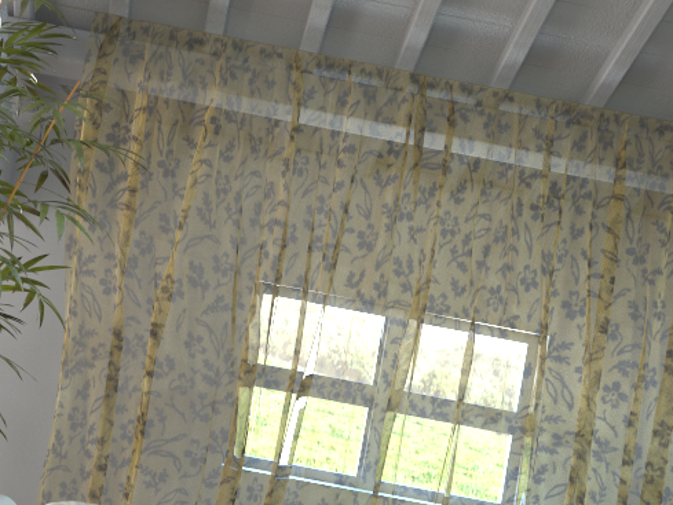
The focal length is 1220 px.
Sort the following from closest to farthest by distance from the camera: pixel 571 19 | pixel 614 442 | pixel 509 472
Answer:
pixel 571 19 < pixel 509 472 < pixel 614 442

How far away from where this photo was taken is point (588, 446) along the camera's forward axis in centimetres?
1409

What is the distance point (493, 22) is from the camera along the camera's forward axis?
524 cm

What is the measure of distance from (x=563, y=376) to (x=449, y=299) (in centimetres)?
117

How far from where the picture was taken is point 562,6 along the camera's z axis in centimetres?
512

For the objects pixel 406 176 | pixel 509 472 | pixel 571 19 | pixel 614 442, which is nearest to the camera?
pixel 571 19

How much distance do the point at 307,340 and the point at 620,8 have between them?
626cm

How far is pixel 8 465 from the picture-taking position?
583 centimetres

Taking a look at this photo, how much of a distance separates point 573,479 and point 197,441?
5.00 meters

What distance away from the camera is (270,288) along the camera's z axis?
11167 millimetres

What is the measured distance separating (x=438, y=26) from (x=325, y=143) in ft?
20.4

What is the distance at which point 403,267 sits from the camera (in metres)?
11.0

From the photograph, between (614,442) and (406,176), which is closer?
(614,442)

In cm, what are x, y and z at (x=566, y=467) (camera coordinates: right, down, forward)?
(191, 180, 1055)

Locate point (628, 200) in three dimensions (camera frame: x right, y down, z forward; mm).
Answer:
(2551, -462, 11156)

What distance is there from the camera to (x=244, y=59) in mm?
11404

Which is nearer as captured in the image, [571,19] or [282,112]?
[571,19]

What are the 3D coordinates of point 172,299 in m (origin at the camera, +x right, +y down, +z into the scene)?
(-1.51, 0.43, 11.16)

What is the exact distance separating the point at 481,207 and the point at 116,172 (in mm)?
3477

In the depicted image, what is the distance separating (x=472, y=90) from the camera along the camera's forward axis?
36.8ft

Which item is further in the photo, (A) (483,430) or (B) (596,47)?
(A) (483,430)

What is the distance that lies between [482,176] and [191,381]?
124 inches

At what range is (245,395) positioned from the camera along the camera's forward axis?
21.1m
